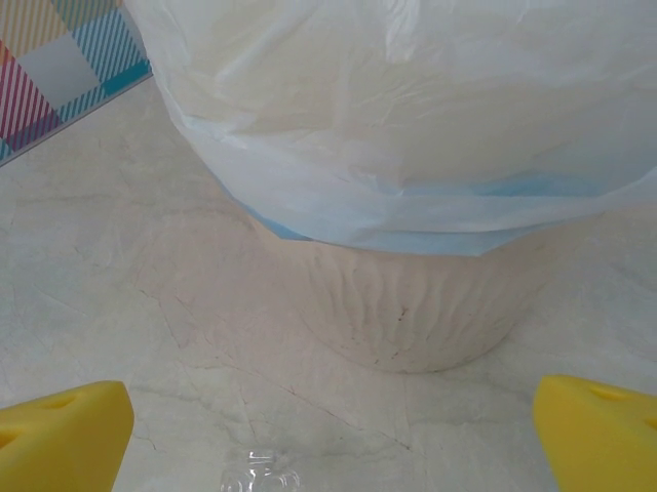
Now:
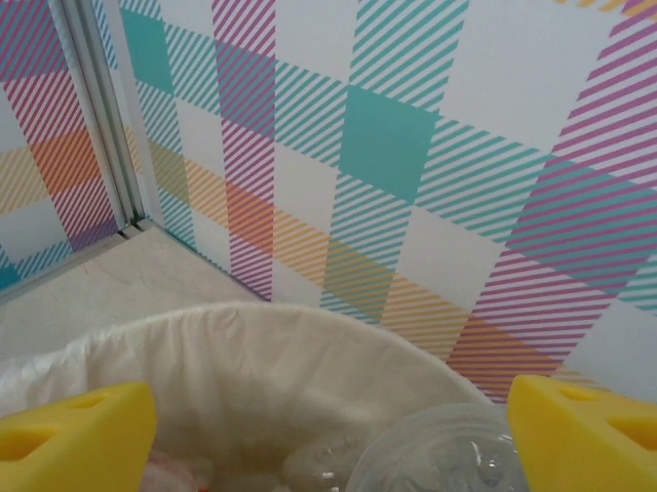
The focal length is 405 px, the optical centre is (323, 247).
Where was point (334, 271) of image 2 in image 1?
out of view
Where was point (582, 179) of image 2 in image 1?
out of view
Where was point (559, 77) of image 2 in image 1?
out of view
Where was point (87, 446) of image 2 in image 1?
on the gripper
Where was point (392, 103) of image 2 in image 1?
out of view
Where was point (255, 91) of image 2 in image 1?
out of view
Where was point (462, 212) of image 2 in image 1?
out of view
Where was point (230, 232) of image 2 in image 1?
out of view
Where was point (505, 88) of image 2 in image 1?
out of view
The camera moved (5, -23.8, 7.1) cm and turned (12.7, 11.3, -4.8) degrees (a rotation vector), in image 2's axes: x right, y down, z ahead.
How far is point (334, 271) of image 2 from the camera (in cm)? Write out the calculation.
Match in image 1: out of view, so can't triangulate
Depth ≈ 49.5 cm
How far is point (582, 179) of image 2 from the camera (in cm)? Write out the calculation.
Match in image 1: out of view, so can't triangulate
Depth ≈ 28.0 cm
